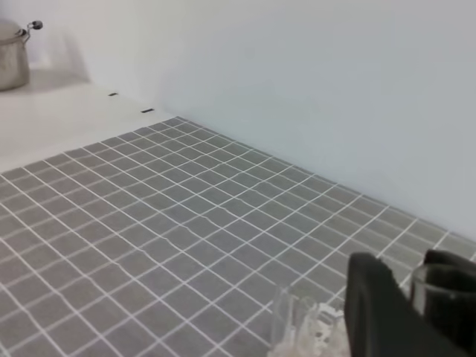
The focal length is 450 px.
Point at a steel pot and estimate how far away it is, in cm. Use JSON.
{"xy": [13, 37], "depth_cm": 112.9}
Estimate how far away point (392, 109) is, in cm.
69.3
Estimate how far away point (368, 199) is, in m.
0.754
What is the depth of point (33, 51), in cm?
139.1
